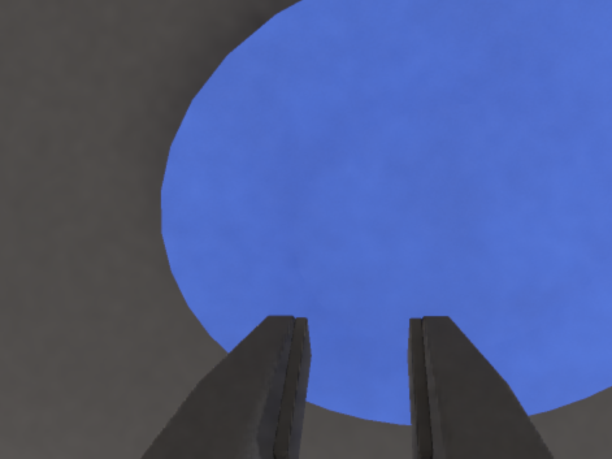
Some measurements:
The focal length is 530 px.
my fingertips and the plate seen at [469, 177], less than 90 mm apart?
nope

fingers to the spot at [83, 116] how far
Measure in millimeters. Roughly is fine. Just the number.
147

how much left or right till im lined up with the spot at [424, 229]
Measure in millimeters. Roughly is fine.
22 to the right

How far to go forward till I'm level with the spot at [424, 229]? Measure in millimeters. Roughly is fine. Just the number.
103

